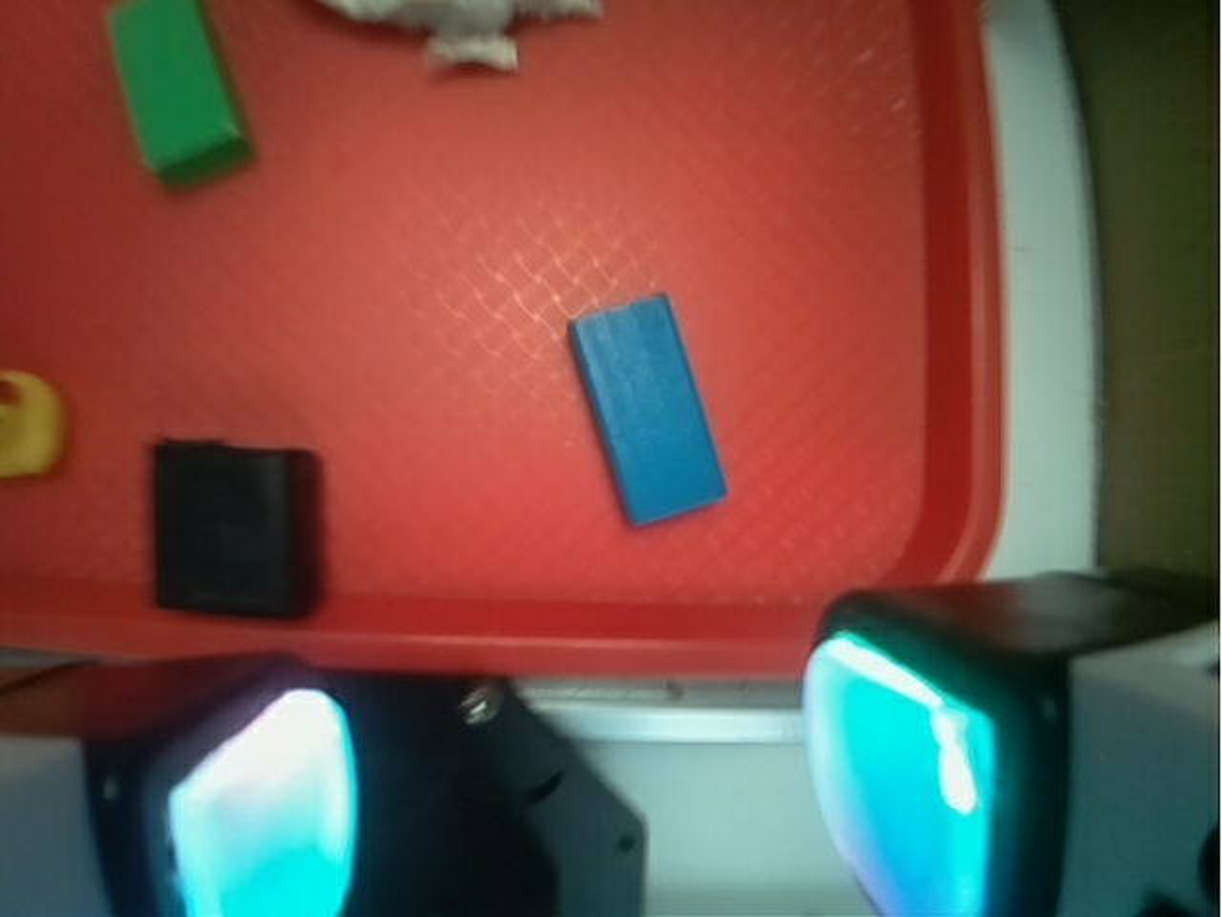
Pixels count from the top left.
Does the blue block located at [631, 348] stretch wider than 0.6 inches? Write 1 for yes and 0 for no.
1

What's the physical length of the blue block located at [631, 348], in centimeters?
6.5

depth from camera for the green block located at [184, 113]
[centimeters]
18.6

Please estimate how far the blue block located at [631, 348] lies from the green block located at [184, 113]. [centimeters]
15.9

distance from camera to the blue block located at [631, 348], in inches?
7.5

